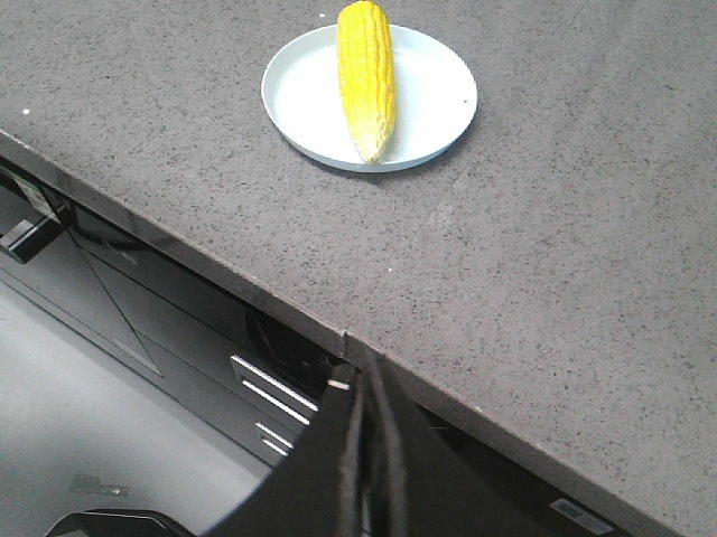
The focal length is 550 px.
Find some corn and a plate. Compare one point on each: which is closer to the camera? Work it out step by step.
Corn: at (366, 83), depth ≈ 43.7 cm
Plate: at (437, 94), depth ≈ 50.1 cm
Depths: 43.7 < 50.1
Closer: corn
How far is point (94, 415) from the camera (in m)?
1.134
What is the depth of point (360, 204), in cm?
43.0
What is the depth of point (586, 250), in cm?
41.4
